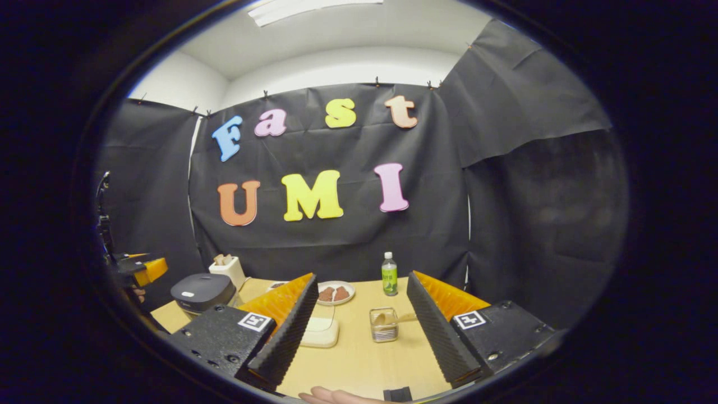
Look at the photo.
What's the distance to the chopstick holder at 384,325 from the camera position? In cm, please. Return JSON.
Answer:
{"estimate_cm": 40.2}
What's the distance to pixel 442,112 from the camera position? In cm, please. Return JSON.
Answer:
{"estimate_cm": 104.0}
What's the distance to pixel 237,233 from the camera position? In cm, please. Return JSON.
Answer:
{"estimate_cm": 93.2}
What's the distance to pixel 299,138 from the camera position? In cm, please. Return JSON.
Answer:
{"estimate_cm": 102.2}
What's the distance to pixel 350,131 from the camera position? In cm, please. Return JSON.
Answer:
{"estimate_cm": 105.6}
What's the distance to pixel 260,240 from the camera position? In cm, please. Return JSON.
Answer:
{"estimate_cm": 96.2}
